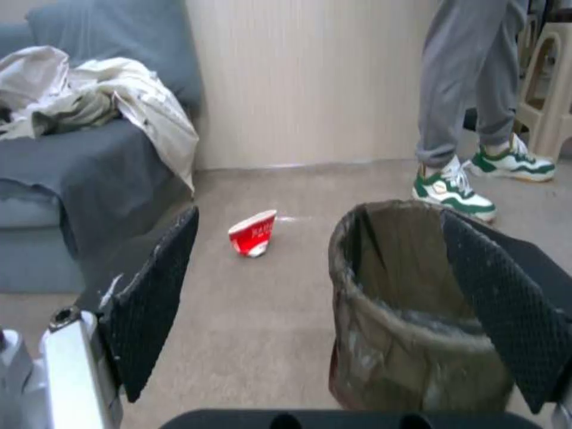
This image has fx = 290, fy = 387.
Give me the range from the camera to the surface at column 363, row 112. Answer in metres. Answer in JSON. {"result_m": 1.322}
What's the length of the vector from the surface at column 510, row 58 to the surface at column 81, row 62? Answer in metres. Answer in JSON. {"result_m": 1.544}
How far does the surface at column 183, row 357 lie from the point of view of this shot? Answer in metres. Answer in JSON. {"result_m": 0.616}
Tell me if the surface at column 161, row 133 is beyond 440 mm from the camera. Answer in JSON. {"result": true}
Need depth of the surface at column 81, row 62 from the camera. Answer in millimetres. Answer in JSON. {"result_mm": 1118}
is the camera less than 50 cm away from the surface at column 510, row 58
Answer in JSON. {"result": false}
